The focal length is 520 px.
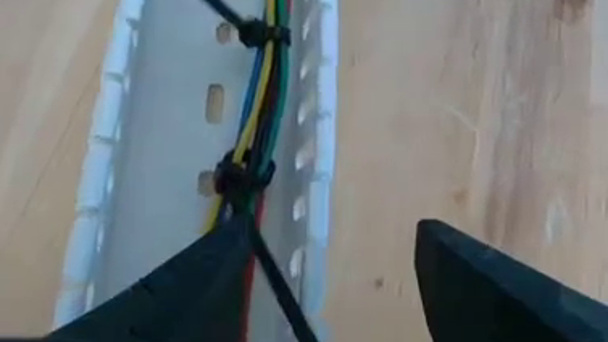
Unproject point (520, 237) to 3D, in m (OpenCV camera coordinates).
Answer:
(0.078, 0.024, 0.191)

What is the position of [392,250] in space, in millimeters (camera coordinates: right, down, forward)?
(30, 27, 177)

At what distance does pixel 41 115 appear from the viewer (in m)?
0.16

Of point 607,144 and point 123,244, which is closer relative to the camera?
point 123,244

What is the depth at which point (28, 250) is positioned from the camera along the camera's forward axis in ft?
0.49

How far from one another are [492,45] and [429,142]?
0.175 feet

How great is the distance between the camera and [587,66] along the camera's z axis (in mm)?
220

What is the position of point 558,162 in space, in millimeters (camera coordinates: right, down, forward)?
(98, -4, 205)

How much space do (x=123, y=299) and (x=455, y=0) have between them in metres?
0.19

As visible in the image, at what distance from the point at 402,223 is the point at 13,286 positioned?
0.400 ft

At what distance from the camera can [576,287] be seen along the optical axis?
0.19m

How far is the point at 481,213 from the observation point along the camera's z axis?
190 millimetres

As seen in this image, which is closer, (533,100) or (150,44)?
(150,44)

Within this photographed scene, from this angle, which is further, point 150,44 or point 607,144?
point 607,144

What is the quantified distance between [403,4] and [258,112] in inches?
3.15

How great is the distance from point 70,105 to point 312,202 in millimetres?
83

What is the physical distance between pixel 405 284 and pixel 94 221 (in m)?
0.10

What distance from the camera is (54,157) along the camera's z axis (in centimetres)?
15.7

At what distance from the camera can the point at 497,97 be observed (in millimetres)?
205

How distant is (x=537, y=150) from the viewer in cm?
20.4

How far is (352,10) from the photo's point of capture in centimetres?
19.8
